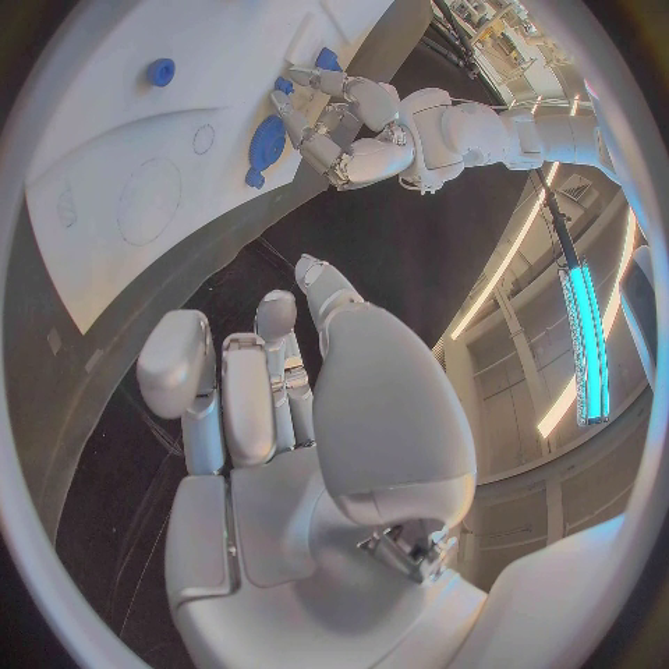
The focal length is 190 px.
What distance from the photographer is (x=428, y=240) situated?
843 millimetres

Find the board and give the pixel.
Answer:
[167,155]

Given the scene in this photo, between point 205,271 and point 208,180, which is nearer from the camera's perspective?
point 208,180

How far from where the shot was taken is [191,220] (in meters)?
0.164

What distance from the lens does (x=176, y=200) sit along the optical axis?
12.6cm

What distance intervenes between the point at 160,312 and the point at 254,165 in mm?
198

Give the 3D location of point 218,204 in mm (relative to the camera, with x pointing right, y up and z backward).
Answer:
(-135, 128, -190)

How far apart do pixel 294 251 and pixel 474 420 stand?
2348 mm

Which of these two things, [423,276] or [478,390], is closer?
[423,276]

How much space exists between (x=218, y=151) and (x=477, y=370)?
3150 millimetres

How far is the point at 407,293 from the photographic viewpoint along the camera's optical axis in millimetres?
1035

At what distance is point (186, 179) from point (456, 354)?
2.629 metres

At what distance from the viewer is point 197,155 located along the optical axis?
0.117 metres

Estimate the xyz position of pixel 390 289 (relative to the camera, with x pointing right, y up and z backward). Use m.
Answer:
(0.362, 0.201, -1.027)

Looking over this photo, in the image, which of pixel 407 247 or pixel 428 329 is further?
pixel 428 329

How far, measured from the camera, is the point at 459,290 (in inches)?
37.78

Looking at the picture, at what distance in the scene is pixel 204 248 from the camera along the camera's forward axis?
22.7cm

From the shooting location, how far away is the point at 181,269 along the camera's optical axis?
0.203 metres
